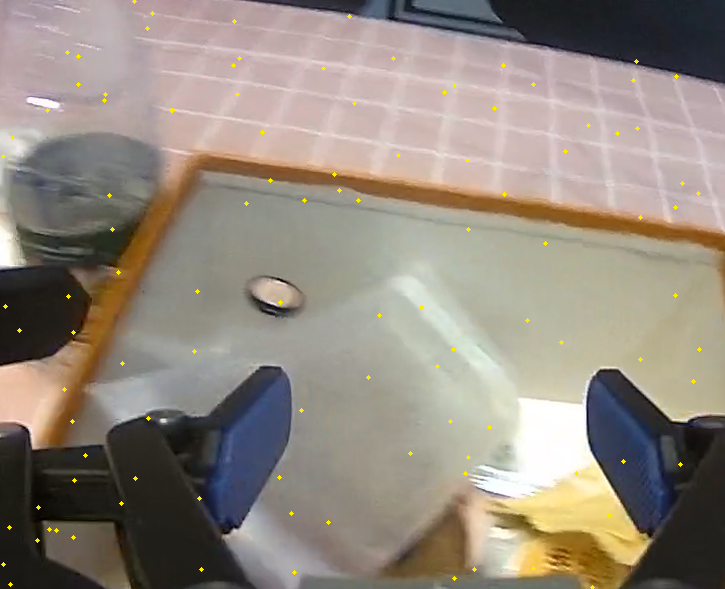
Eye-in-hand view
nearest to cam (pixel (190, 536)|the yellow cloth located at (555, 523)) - Pixel (190, 536).
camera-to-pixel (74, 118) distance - 21.4 cm.
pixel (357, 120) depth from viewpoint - 51.1 cm.
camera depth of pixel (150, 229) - 24.6 cm.
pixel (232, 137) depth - 48.7 cm.
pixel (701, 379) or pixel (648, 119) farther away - Pixel (648, 119).
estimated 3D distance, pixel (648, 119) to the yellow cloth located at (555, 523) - 39.9 cm.
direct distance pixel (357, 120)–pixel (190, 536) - 46.0 cm.
